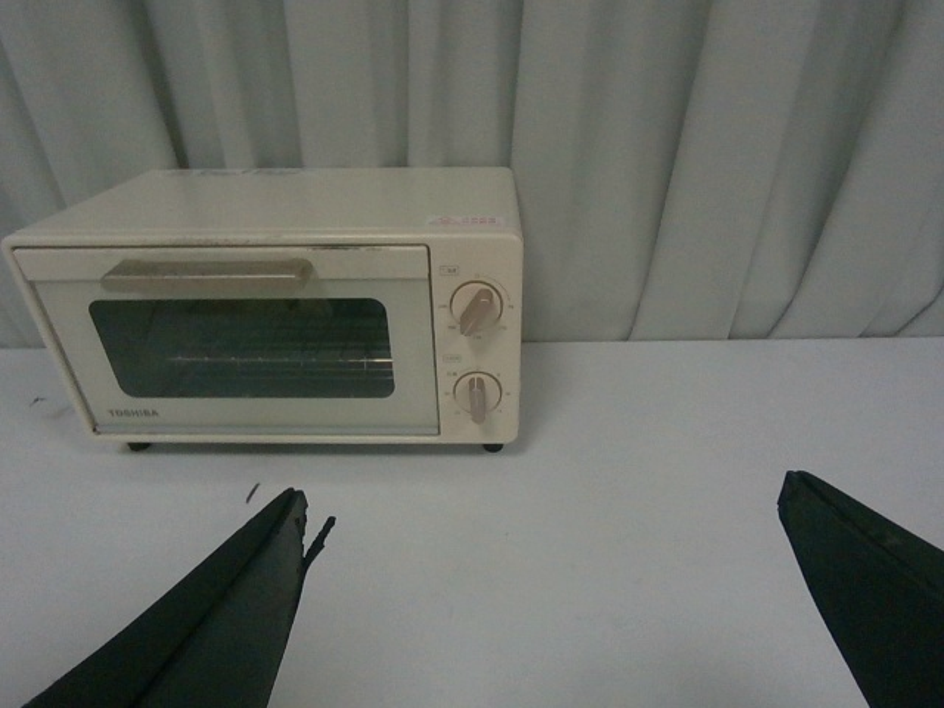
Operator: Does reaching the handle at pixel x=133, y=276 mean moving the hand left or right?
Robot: left
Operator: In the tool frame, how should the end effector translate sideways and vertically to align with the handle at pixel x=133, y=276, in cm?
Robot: 21.9 left, 6.6 down
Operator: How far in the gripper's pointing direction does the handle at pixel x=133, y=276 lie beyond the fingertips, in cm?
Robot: 26.2
